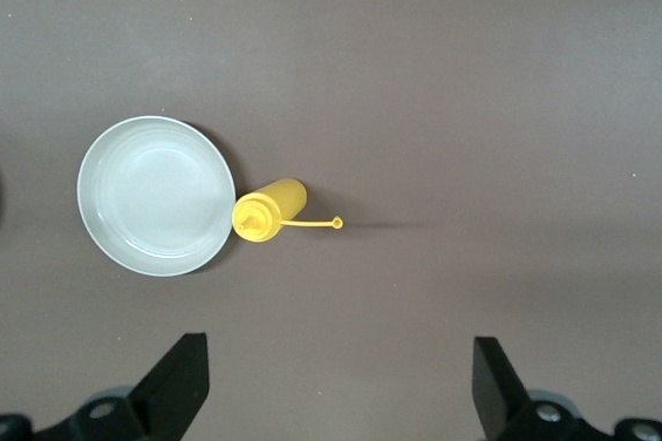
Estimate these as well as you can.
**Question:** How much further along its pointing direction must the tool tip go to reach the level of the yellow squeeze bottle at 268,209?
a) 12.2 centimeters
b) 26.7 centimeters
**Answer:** b)

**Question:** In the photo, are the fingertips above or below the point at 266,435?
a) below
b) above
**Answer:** b)

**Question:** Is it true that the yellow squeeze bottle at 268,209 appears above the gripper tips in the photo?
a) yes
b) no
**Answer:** a)

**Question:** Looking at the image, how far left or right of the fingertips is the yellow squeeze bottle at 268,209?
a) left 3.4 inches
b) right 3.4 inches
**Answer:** a)

